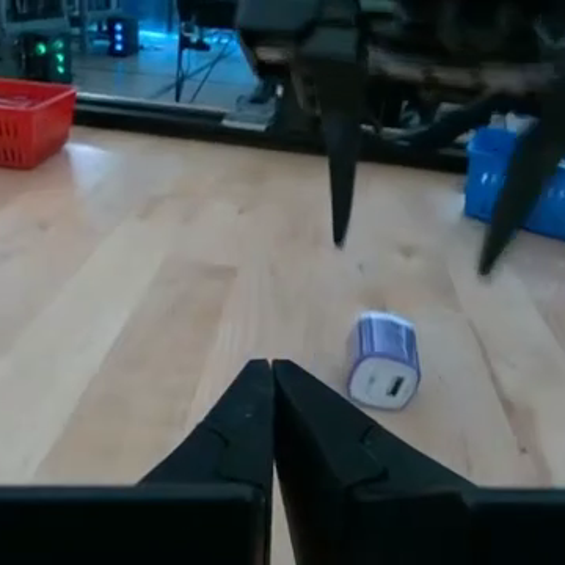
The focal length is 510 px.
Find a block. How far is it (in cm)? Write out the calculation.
Position in the image: (385, 361)
Edge pixels: (381, 408), (388, 313)
Span in pixels = √((388 - 381)² + (408 - 313)²) = 95 px
True span ≈ 4.4 cm
Depth = focal length · true span / span in pixels = 510 · 4.4 / 95 = 23.6 cm
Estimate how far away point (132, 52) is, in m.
4.45
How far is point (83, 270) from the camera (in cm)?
31.6
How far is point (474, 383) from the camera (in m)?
0.25
